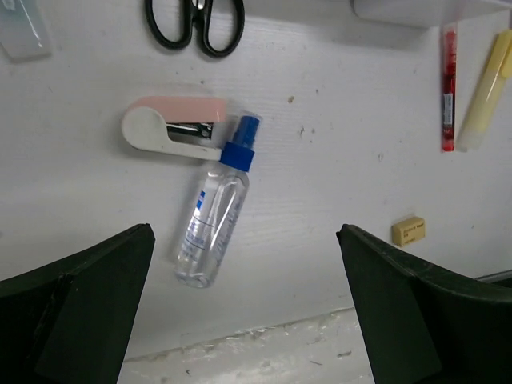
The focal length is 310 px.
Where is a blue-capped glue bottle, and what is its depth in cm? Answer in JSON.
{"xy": [202, 248], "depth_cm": 23.4}
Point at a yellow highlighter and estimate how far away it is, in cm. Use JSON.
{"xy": [486, 98], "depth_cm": 31.4}
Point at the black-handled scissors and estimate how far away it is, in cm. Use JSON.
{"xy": [196, 11], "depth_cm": 20.1}
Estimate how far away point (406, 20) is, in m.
0.255
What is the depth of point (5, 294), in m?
0.068
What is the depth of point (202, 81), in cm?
21.9
